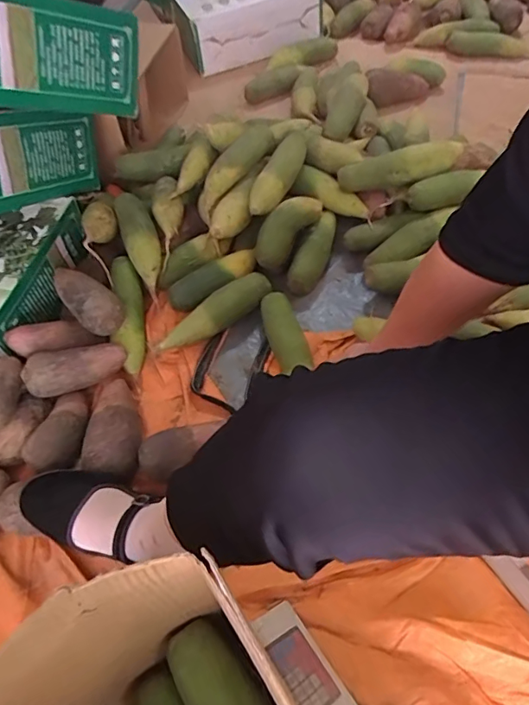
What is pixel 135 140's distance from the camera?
111.7 cm

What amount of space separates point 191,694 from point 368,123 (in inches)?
40.85

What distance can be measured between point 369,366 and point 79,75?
64.9 centimetres

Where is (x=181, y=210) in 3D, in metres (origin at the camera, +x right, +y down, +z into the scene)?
(-0.145, -0.249, 0.867)

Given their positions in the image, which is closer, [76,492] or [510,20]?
[76,492]

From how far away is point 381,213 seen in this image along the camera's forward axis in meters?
0.907

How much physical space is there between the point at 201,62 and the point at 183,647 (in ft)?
4.378

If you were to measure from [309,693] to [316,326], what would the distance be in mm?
516

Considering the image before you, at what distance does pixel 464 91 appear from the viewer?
1237 mm

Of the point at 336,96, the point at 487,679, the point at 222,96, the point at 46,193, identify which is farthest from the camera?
the point at 222,96

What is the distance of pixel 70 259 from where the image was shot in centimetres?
84.1

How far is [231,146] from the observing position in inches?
34.49

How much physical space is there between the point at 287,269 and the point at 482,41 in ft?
3.111

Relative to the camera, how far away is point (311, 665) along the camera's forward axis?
1.729 ft

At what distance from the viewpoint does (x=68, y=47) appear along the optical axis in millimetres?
665

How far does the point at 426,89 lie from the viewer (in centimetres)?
119.3

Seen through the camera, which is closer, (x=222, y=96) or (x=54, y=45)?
(x=54, y=45)

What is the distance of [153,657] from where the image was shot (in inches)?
17.13

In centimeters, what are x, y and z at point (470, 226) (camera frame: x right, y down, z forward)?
(16.8, -10.3, 40.3)

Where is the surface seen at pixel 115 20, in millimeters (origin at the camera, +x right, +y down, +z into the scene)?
(-213, -475, 707)

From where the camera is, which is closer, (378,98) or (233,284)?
(233,284)

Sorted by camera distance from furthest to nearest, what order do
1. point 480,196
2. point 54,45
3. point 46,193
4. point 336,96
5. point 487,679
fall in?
point 336,96
point 46,193
point 54,45
point 487,679
point 480,196

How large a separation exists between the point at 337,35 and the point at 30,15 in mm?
1003
